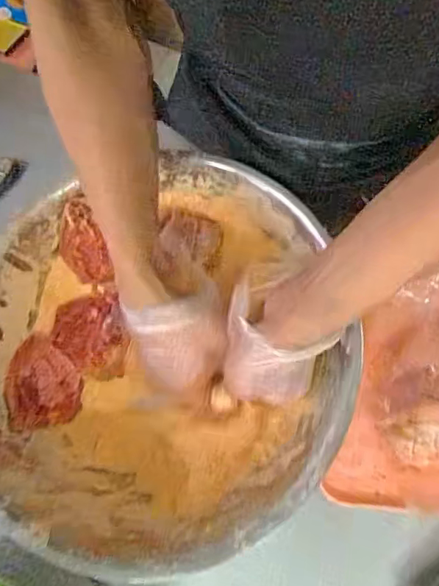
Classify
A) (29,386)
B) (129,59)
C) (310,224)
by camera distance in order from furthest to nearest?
(29,386), (310,224), (129,59)

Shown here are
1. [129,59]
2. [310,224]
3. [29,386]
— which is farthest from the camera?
[29,386]

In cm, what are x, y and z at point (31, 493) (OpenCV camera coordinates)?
(-15.5, 16.4, 45.0)

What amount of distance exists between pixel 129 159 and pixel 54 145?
70.1cm

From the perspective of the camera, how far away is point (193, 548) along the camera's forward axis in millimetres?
416

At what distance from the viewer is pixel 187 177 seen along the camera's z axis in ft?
1.617

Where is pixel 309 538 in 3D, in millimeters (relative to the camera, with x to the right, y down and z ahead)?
(96, 252, 538)

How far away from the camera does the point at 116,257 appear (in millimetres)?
394

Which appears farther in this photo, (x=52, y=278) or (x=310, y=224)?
(x=52, y=278)

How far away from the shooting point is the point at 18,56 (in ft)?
3.725

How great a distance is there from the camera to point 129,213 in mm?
389

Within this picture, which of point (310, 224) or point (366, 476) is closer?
point (310, 224)

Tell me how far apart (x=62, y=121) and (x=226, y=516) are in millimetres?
352

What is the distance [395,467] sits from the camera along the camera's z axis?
1.694ft

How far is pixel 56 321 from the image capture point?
1.806ft

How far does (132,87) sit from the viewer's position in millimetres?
369

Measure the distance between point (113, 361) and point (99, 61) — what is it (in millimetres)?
304

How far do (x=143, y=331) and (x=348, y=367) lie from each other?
0.580 ft

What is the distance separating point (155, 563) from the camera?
16.10 inches

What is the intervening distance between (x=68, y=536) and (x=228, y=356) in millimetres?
189

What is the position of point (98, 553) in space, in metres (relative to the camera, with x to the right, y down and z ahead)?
(-0.091, 0.197, 0.415)

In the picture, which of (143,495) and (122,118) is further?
(143,495)

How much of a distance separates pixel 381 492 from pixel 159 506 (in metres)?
0.221
